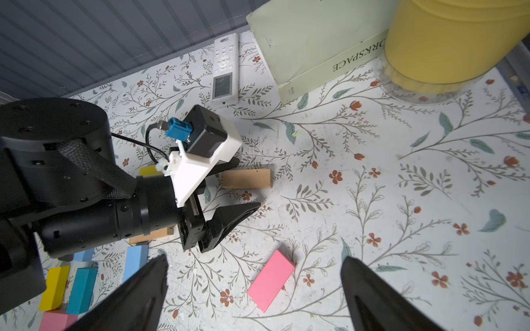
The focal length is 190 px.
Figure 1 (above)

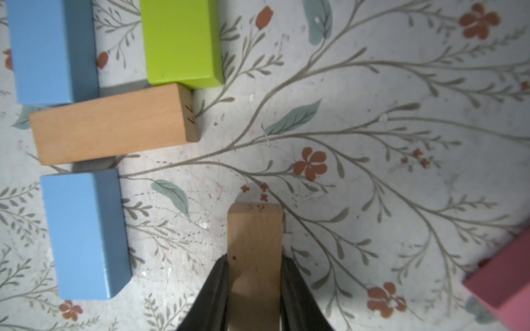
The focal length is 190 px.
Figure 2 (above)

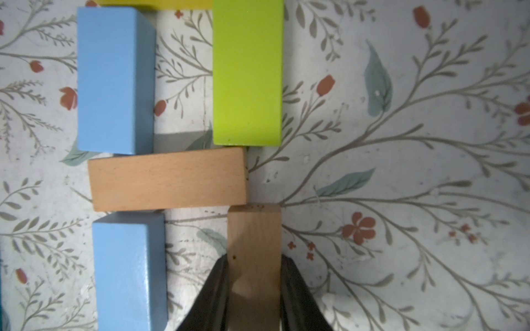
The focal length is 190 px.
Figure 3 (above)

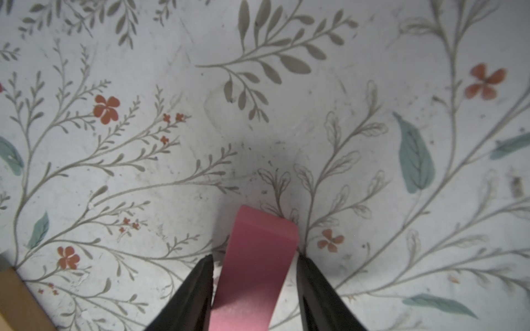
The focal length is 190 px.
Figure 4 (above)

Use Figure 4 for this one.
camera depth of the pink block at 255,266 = 8.3 centimeters
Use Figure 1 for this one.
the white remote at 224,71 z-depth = 35.3 centimeters
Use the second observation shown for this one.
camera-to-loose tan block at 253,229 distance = 8.3 centimeters
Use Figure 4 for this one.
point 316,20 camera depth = 7.7 centimeters
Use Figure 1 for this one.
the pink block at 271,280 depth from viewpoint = 22.3 centimeters
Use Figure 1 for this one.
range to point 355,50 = 26.4 centimeters
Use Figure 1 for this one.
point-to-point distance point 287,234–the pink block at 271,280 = 5.3 centimeters
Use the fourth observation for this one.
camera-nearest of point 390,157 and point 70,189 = point 390,157
